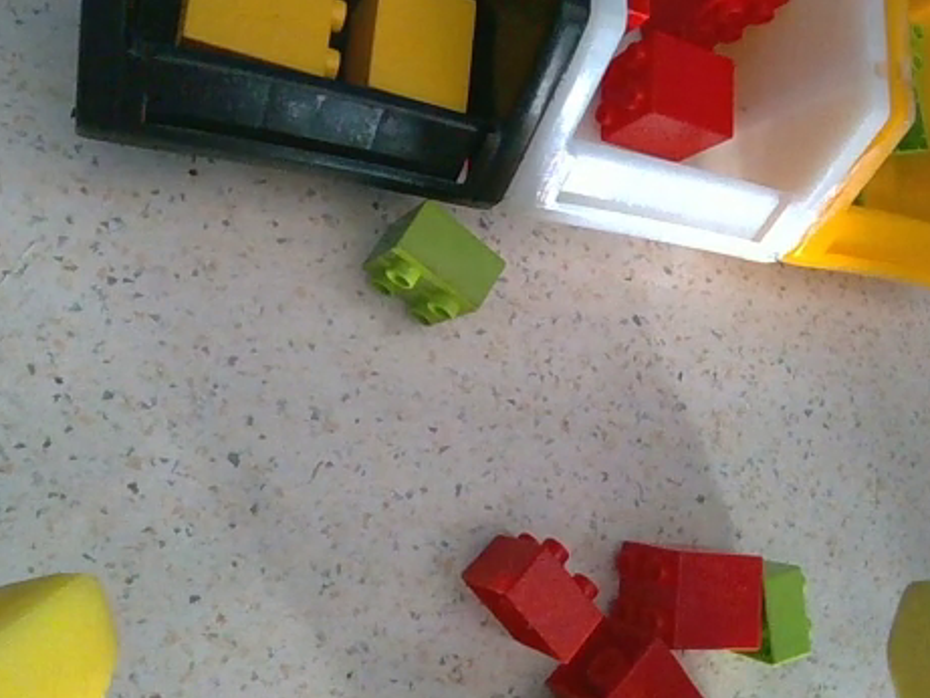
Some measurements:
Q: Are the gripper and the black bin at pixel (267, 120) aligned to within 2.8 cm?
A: no
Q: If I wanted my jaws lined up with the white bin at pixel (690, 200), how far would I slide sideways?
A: Around 6 cm to the right.
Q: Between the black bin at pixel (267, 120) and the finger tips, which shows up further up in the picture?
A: The black bin at pixel (267, 120) is further up in the picture.
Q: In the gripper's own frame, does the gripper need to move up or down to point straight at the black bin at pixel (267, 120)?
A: It's up.
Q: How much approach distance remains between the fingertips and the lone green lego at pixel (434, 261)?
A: Roughly 15 cm ahead of the tips.
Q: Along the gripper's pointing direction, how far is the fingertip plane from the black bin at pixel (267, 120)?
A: The black bin at pixel (267, 120): 14 cm.
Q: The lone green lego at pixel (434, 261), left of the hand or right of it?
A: That's left.
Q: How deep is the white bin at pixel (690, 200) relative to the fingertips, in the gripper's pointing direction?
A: Around 19 cm forward.
